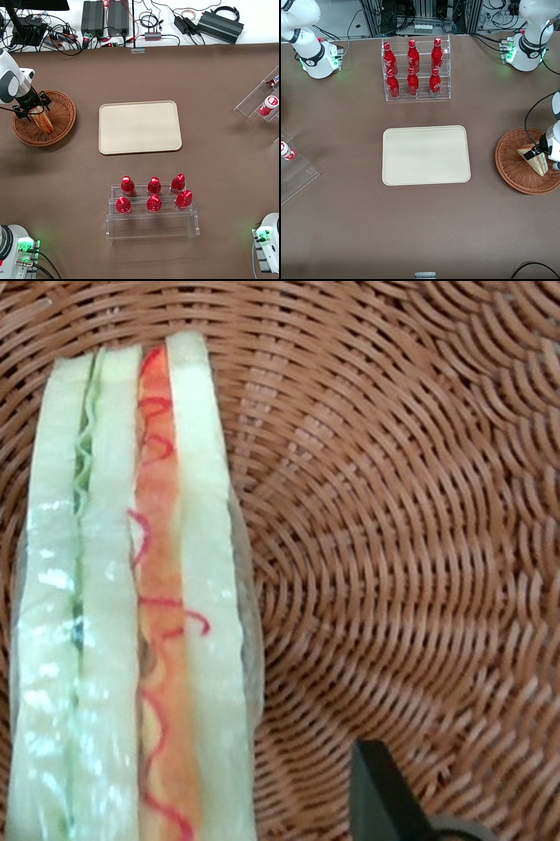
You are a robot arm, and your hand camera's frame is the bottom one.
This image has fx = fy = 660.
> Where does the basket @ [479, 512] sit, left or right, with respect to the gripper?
right
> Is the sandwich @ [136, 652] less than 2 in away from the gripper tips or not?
yes
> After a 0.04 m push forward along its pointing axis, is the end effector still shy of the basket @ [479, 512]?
yes
